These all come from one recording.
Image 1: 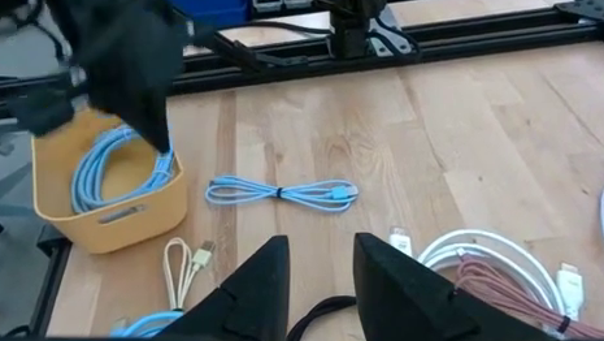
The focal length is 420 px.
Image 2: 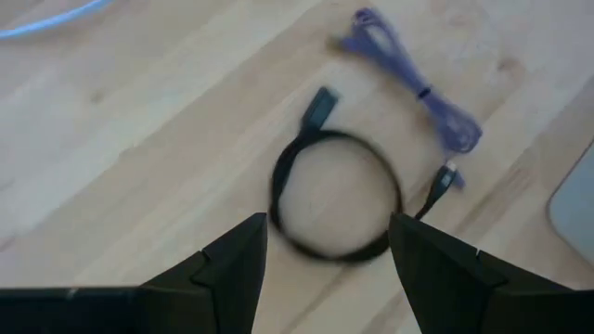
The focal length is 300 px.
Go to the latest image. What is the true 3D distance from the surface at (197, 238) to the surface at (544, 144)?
Approximately 13.0 in.

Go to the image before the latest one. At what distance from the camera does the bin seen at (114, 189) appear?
Somewhere near 19.3 in.

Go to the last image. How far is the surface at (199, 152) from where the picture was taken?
9.5 in from the camera.

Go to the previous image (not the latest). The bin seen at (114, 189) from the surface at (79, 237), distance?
Just about 4.2 in.

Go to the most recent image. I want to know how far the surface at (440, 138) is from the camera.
Roughly 10.7 in.

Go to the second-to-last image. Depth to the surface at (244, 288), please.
It's 2.8 in away.

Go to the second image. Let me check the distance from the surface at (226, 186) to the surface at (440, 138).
They're about 7.6 in apart.

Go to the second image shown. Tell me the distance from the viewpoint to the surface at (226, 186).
Its depth is about 9.5 in.

